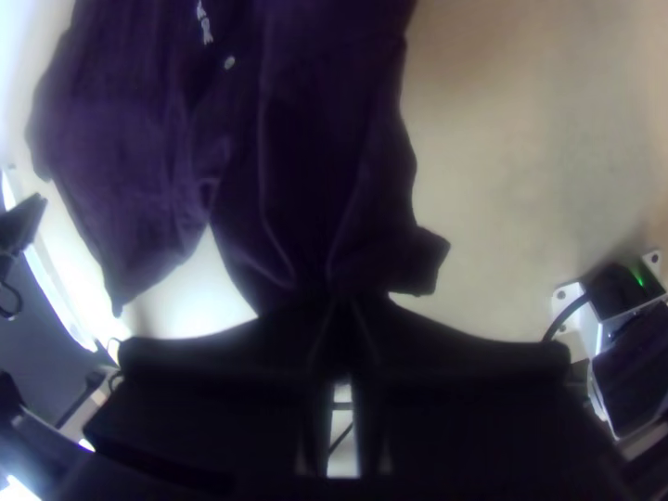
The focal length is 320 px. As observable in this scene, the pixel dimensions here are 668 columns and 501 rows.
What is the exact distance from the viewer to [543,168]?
0.176 meters

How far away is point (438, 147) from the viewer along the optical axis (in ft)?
0.639

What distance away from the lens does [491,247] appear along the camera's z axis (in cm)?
21.6

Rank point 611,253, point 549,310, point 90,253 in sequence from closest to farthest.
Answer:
1. point 611,253
2. point 549,310
3. point 90,253

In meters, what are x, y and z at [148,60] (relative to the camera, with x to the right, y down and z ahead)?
(-0.164, -0.158, 0.205)

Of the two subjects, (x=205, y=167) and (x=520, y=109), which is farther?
(x=205, y=167)

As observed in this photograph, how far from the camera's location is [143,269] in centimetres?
35.6

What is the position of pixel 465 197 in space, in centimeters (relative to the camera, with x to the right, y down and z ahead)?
(9.1, -3.5, 20.5)

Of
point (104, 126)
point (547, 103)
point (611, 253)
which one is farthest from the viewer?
point (104, 126)

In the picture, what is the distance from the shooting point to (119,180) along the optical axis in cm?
29.5

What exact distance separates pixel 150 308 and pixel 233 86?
0.368 meters

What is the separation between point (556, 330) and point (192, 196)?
0.337 meters

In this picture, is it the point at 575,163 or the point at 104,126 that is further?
the point at 104,126

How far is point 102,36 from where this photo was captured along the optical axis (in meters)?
0.210

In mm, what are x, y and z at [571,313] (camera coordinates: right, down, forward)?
(201, 61, 213)

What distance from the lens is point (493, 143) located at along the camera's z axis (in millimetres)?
181

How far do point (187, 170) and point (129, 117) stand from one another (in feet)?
0.321

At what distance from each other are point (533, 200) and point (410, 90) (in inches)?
4.50

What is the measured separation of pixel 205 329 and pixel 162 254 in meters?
0.115

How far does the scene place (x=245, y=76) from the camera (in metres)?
0.182

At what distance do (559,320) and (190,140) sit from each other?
34.6 cm

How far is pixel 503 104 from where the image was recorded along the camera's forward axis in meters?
0.166
